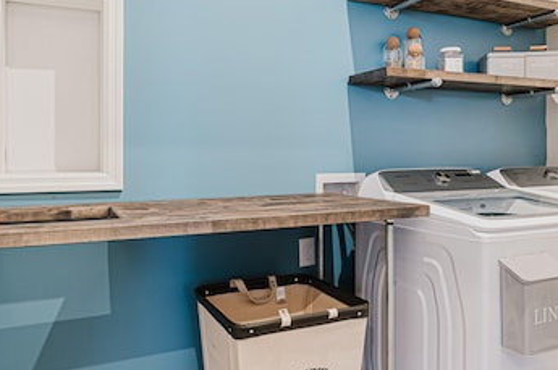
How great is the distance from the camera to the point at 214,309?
5.16ft

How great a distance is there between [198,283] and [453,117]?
5.02 feet

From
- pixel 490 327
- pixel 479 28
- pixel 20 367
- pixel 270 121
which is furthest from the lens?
pixel 479 28

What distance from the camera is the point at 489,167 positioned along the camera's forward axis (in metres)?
2.54

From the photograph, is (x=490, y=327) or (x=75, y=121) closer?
(x=490, y=327)

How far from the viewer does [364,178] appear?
2103mm

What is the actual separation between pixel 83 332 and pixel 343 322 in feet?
3.02

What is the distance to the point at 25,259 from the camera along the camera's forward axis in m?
1.63

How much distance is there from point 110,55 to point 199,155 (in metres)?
0.47

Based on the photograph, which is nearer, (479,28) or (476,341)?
(476,341)

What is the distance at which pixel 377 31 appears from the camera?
220 cm

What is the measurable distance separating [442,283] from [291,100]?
0.97m

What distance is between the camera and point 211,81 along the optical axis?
1.87 metres

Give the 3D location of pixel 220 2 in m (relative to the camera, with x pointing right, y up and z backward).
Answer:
(-0.22, 0.71, -1.89)

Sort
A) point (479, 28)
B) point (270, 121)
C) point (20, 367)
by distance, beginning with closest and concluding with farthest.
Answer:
point (20, 367)
point (270, 121)
point (479, 28)

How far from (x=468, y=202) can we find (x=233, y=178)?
2.98 feet

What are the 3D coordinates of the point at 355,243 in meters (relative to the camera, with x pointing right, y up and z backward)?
(0.34, -0.26, -2.09)

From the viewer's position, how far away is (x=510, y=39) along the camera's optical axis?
2.59 metres

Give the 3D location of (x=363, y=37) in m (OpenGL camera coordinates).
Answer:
(0.39, 0.67, -2.16)

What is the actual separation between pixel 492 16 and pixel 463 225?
4.92 ft

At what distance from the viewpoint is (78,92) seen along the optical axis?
5.84 feet

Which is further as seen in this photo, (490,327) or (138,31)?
(138,31)

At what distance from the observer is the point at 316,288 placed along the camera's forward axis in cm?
182
